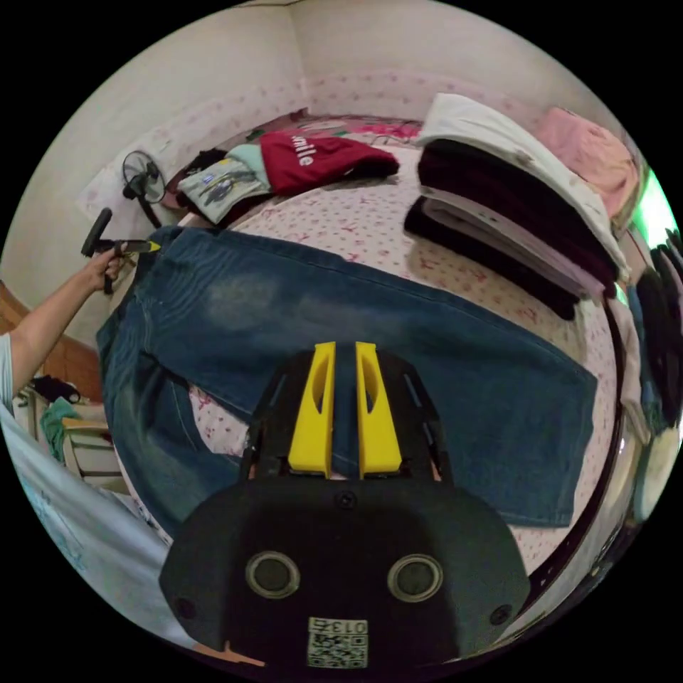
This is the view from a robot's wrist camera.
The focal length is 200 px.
is the camera less than 20 centimetres away from the point at (343,176)
No
Which one is closer up, the point at (277,192) or the point at (432,204)?
The point at (432,204)
Compute the norm of the vector from the point at (432,204) to the point at (223,467).
Approx. 44.6 centimetres
Could you estimate how far the point at (350,354) is from the camera?
Approx. 22.3 centimetres
Please identify which of the point at (311,252) and the point at (409,309) is nearest the camera.
The point at (409,309)
need distance the point at (311,252) to the point at (350,354)
Approx. 17.6 centimetres
